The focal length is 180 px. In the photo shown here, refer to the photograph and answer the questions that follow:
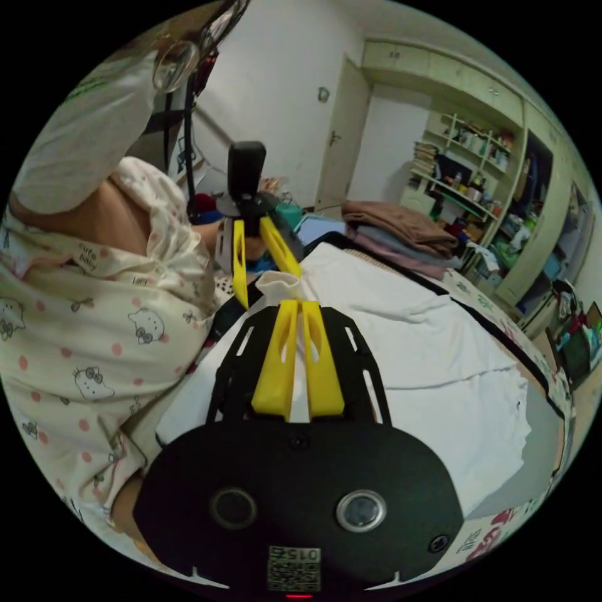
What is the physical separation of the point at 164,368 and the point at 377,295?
59.4 cm

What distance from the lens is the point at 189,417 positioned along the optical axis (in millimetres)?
243

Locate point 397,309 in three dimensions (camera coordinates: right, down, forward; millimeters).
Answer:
(297, 11, 508)

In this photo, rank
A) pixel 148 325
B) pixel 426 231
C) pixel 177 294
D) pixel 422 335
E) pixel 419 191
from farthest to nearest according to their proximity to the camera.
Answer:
pixel 419 191, pixel 426 231, pixel 422 335, pixel 177 294, pixel 148 325

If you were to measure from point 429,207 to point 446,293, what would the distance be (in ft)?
9.117

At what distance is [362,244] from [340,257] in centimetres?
21.2

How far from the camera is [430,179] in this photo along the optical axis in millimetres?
2085

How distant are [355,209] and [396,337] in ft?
1.910

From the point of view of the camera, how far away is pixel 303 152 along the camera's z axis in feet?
6.750

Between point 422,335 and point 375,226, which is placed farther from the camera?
point 375,226

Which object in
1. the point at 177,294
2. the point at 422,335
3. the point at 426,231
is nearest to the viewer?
the point at 177,294

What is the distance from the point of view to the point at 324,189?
298.3 cm

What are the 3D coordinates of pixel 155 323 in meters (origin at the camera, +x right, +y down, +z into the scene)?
(-0.246, 0.029, 0.237)

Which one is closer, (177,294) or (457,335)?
(177,294)

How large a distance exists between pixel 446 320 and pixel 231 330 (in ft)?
2.297

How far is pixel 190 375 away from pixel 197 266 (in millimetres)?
243

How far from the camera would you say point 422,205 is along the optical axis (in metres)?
2.398

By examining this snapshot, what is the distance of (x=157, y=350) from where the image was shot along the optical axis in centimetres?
23.4

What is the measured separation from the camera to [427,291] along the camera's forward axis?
2.088 feet

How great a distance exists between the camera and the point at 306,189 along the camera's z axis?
262.7cm

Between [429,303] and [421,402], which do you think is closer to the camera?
[421,402]

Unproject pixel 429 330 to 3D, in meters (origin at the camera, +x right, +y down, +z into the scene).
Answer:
(0.413, 0.080, 0.484)

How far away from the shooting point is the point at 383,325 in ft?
1.551
